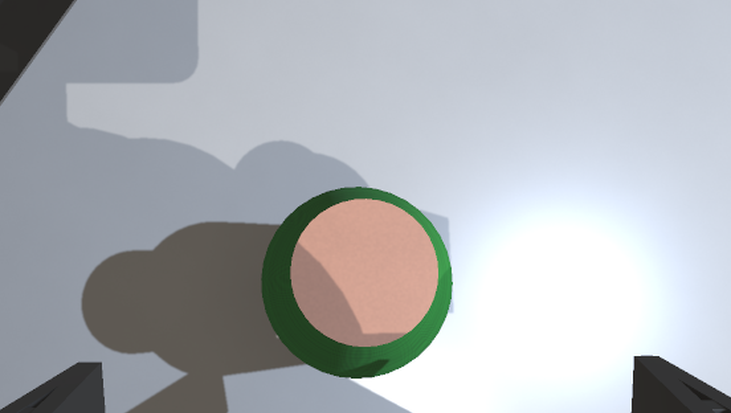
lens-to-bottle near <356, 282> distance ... 169 millimeters.
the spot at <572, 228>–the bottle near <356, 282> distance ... 180 millimeters.
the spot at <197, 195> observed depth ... 324 millimeters.
